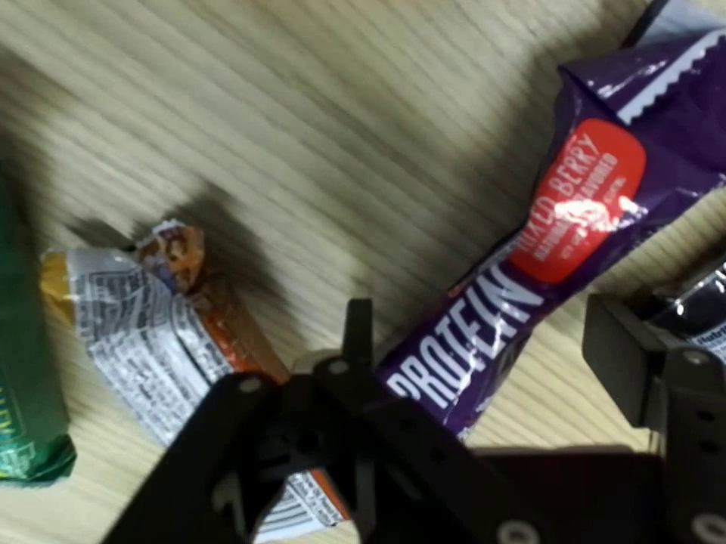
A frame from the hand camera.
The purple protein bar @ (591,199) — depth? Roughly is fine.
Answer: approximately 5 in
The spot at (488,488) — depth? Roughly is fine.
Answer: approximately 3 in
The spot at (603,452) — depth? Roughly is fine.
Answer: approximately 4 in
The spot at (159,299) — depth? Roughly is fine.
Answer: approximately 6 in
The spot at (591,244) — depth? Roughly is fine.
Answer: approximately 5 in
The spot at (82,39) — depth? Roughly is fine.
Answer: approximately 5 in
Report the depth value at the spot at (80,59). Roughly is fine.
Answer: approximately 5 in
